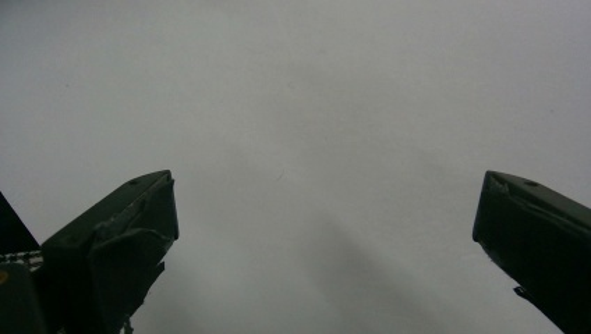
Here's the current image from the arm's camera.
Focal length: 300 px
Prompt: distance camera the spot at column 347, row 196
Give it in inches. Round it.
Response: It's about 6 inches away.

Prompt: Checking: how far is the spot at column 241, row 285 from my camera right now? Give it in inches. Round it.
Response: 5 inches from the camera.

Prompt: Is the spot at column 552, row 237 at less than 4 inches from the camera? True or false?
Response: True.

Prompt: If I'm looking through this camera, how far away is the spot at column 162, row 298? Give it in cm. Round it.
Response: 14 centimeters, roughly.

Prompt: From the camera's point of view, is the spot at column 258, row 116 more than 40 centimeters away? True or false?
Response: False.

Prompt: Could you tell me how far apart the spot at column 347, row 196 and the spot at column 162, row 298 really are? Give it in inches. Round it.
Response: I'd say 4 inches.

